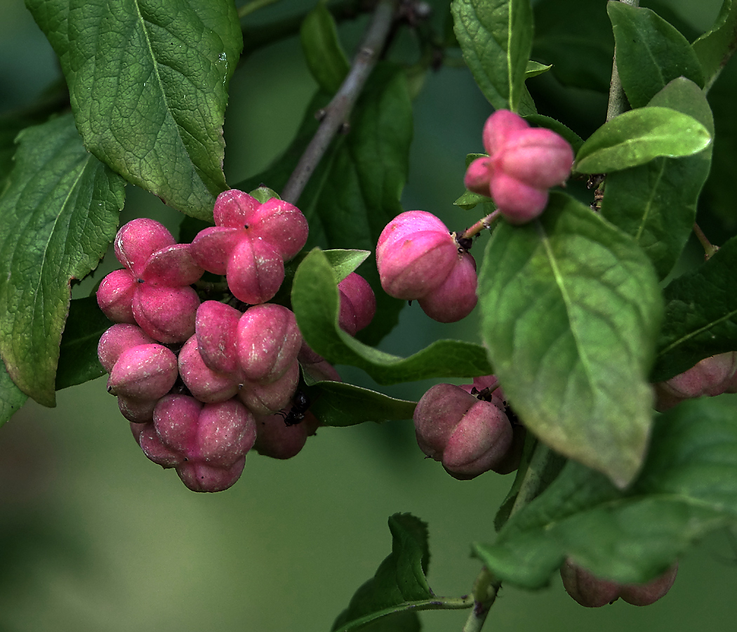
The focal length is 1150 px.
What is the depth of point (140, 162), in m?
0.158
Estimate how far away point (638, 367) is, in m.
0.119
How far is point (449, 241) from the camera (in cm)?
14.3
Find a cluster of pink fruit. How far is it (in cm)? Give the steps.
Pixel: (215, 342)
Endpoints: (196, 490), (232, 189)
Size in pixels = sqrt((232 - 196)^2 + (490 - 189)^2) = 303 px
Actual size ≈ 3.9 cm
Depth = focal length * actual size / size in pixels = 1150 * 3.9 / 303 = 14.8 cm
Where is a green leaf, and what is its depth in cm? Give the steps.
Pixel: (573, 334)
Endpoints: (551, 194), (618, 484)
Size in pixels = sqrt((618 - 551)^2 + (484 - 194)^2) = 298 px
Actual size ≈ 3.2 cm
Depth = focal length * actual size / size in pixels = 1150 * 3.2 / 298 = 12.3 cm
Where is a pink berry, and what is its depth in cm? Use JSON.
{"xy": [267, 342], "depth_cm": 14.2}
